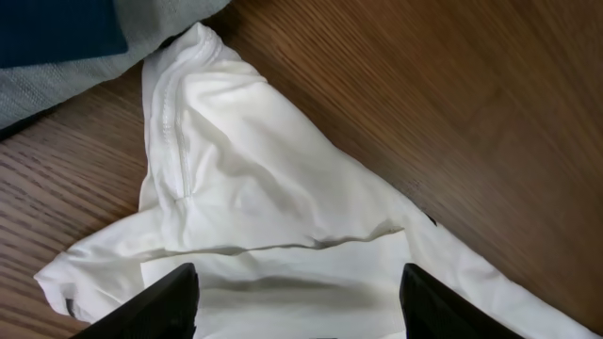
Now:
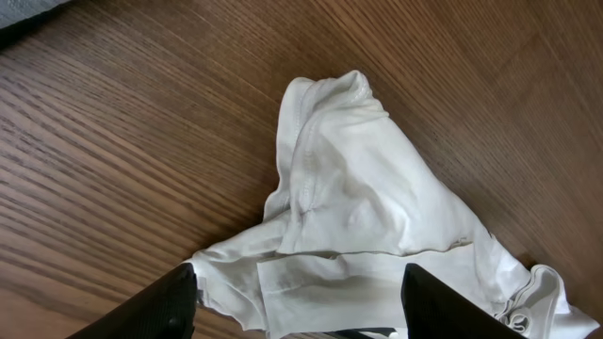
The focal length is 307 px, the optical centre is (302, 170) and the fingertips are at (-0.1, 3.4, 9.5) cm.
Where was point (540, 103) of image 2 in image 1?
[512, 147]
